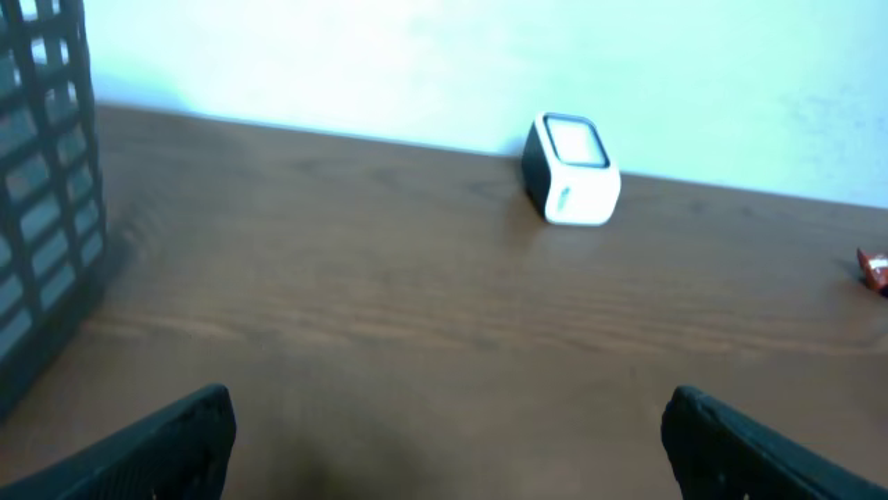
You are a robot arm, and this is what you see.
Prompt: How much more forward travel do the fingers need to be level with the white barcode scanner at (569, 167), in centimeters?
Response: 40.2 cm

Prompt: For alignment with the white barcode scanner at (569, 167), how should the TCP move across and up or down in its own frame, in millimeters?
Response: 131 mm right / 60 mm down

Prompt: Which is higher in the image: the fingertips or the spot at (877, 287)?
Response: the spot at (877, 287)

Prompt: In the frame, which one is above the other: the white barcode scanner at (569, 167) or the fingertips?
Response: the white barcode scanner at (569, 167)

